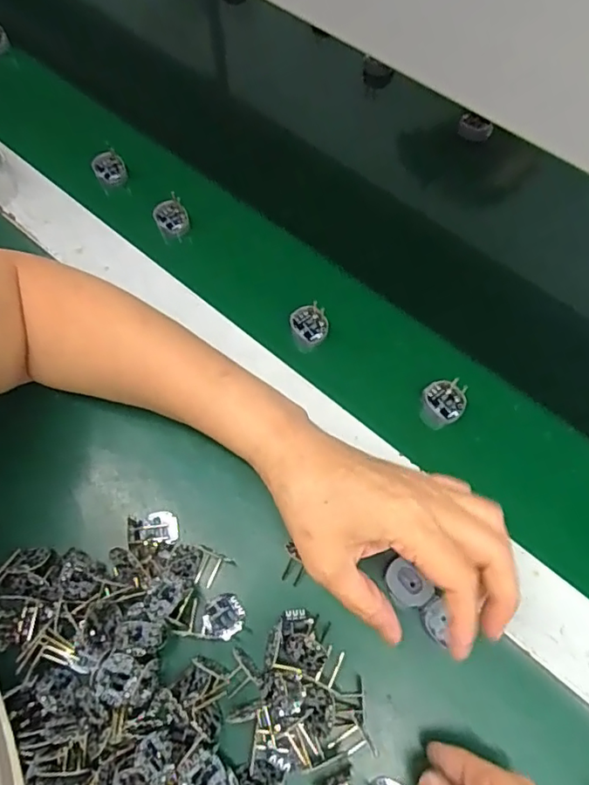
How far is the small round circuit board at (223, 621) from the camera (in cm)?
33.0
